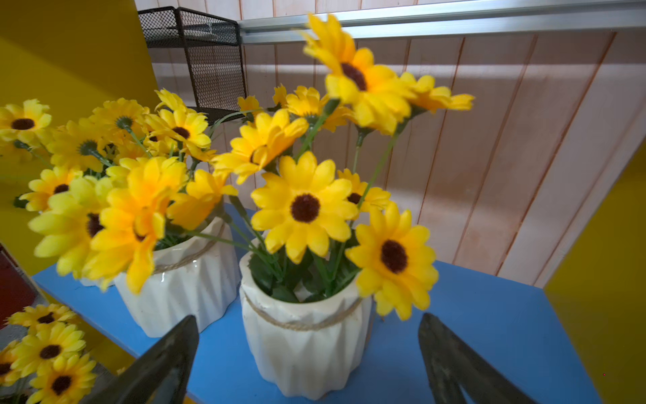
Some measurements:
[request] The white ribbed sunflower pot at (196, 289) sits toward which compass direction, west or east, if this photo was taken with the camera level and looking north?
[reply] West
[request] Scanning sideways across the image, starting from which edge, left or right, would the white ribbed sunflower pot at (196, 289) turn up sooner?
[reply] Left
